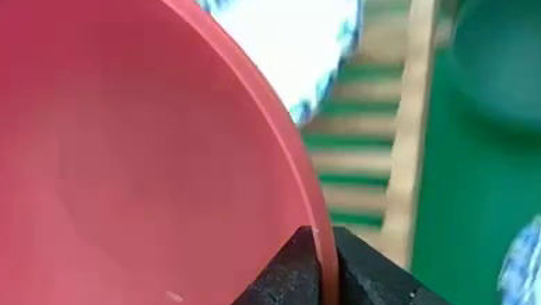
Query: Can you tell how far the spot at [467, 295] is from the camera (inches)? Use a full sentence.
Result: The spot at [467, 295] has a depth from the camera of 16.1 in.
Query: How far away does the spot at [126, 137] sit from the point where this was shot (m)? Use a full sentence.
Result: The spot at [126, 137] lies at roughly 0.132 m from the camera.
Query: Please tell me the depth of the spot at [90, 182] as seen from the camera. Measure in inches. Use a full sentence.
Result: Relative to the camera, the spot at [90, 182] sits at a depth of 5.5 in.
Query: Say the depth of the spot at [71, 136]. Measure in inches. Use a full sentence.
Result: Relative to the camera, the spot at [71, 136] sits at a depth of 5.4 in.
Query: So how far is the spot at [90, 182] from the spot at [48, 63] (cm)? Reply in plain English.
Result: Straight-line distance, the spot at [90, 182] to the spot at [48, 63]: 3.7 cm.
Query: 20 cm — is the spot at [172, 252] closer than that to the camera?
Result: yes
